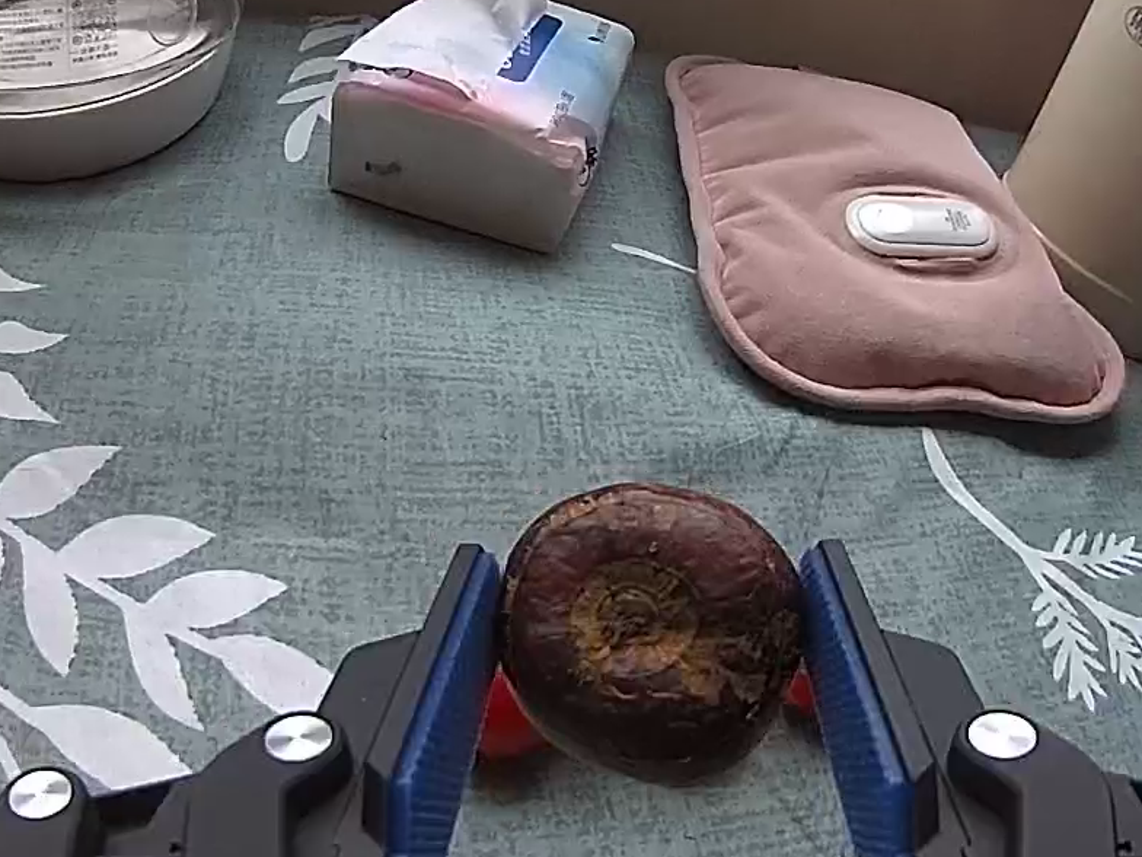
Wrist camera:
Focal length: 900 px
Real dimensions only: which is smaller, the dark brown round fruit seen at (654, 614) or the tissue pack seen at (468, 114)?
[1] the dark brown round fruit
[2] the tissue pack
1

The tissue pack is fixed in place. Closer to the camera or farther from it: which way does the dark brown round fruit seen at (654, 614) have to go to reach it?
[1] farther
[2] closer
1

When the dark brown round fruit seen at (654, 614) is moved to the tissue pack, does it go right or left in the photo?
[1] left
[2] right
1

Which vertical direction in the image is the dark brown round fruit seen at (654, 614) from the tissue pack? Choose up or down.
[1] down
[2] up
1

